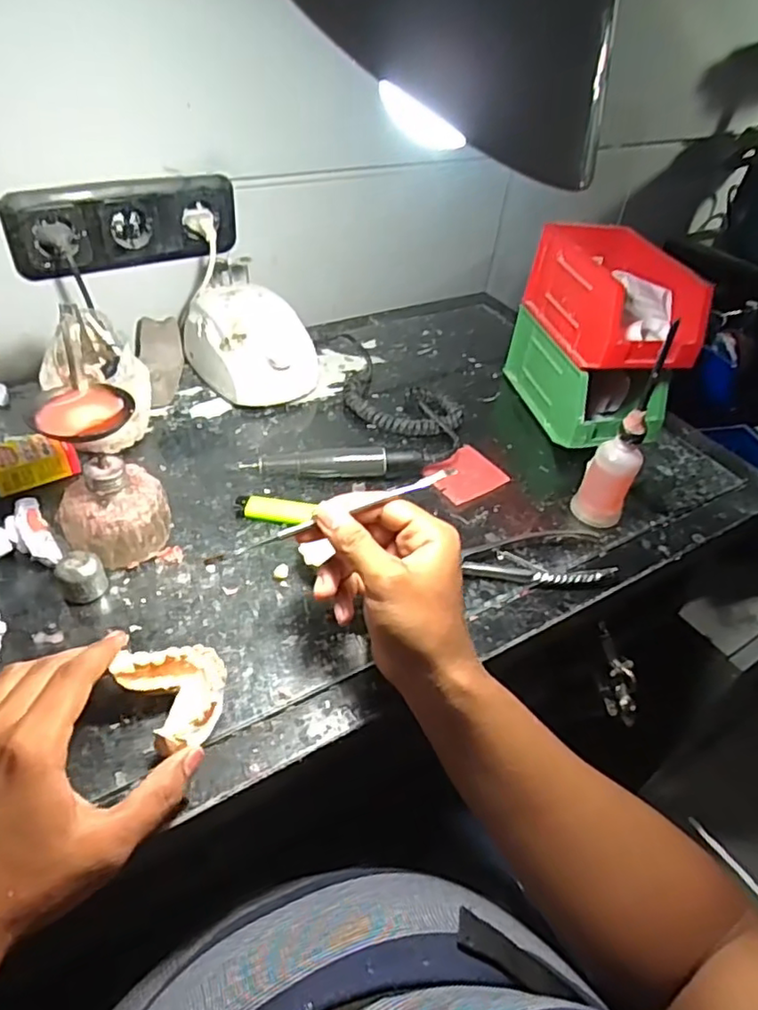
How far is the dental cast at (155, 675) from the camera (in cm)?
37.7
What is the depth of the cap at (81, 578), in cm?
44.9
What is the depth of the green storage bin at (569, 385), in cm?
67.0
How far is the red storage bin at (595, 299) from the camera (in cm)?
61.9
